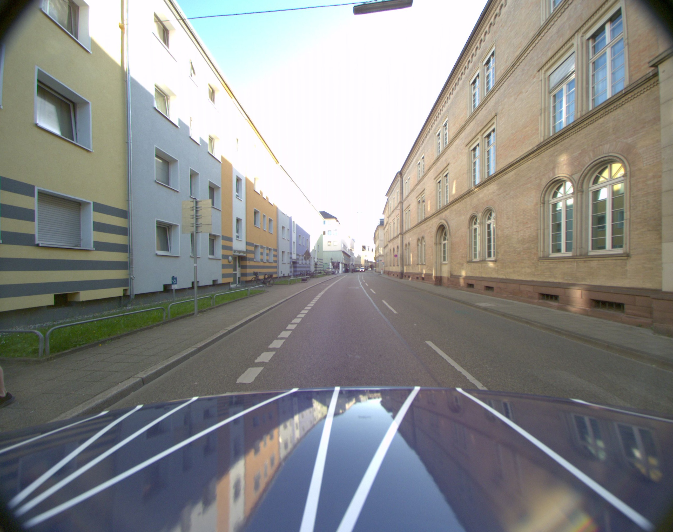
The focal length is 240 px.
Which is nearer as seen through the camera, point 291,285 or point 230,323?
point 230,323

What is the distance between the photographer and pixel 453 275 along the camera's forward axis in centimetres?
1609

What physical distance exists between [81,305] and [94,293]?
47 centimetres

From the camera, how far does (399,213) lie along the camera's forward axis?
31.6 metres

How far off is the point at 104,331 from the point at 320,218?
1744 inches

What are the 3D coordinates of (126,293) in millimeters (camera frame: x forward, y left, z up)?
(7776, 6945, -817)

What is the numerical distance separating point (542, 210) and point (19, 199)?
14.8 m

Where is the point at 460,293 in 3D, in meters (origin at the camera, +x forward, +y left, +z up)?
(14.25, -7.43, -1.48)

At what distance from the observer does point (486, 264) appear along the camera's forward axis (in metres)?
12.2

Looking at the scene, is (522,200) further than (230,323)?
Yes

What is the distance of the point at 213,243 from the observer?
13.4 m

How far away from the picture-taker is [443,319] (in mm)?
7775

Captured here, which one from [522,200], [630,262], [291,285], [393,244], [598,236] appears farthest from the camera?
[393,244]

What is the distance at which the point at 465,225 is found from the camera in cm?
1443

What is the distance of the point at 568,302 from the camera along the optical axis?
754cm

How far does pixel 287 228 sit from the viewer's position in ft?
89.2

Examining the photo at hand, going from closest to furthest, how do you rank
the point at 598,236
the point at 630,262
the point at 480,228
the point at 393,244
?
the point at 630,262
the point at 598,236
the point at 480,228
the point at 393,244

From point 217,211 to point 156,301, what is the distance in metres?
6.05

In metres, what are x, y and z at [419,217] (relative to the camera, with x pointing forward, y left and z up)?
(24.56, -8.54, 5.30)

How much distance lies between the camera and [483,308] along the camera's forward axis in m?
9.43

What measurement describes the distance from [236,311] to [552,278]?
1122 cm

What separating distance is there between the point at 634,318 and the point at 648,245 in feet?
5.83

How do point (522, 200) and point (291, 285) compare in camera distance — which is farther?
point (291, 285)
